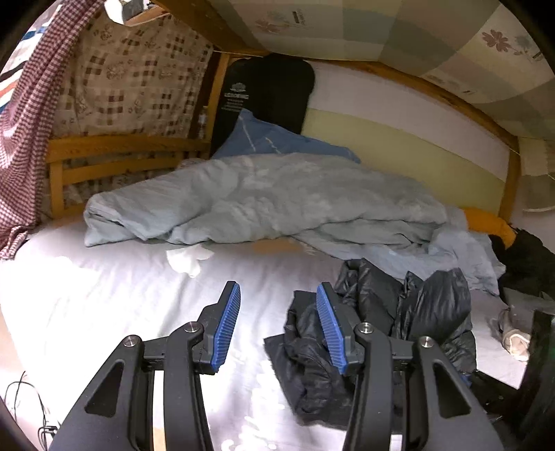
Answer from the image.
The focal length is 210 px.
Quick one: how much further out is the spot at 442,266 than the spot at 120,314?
12.1 inches.
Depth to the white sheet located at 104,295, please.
10.0 inches.
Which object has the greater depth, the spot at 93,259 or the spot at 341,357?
The spot at 93,259.
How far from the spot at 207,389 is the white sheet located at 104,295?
9.0 inches.
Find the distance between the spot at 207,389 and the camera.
7.2 inches.
